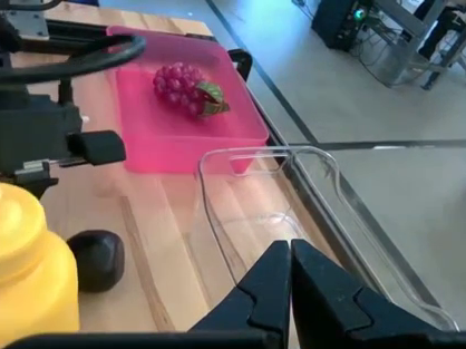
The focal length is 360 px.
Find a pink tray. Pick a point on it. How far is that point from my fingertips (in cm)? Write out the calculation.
Where the fingertips would meet: at (297, 259), depth ≈ 10.9 cm
Pink tray: at (168, 139), depth ≈ 41.7 cm
Ahead = object depth - fingertip depth = 41.7 - 10.9 = 30.8 cm
Right of the fingertips ≈ -11.8 cm
Down from the fingertips ≈ -8.4 cm
Total distance = √(ahead² + right² + down²) = √(30.8² + (-11.8)² + (-8.4)²) = 34.0 cm
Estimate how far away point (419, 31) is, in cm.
299.5
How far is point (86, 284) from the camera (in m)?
0.30
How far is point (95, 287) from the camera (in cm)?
30.6
